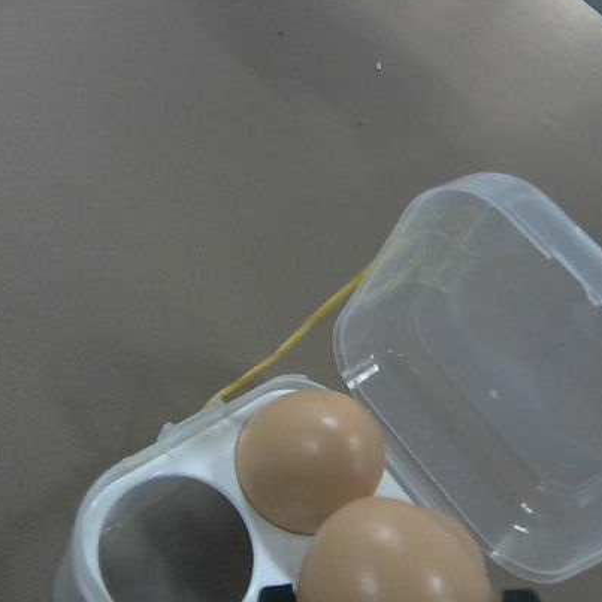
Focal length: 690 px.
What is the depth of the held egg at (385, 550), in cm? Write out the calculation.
Physical size ~ 3.9 cm
Edge pixels: (308, 550), (480, 550)
Apparent size = 480 - 308 = 172 px
Depth = focal length * physical size / apparent size = 690 * 3.9 / 172 = 15.6 cm
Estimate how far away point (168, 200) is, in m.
0.318
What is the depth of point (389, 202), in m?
0.410
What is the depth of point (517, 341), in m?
0.222
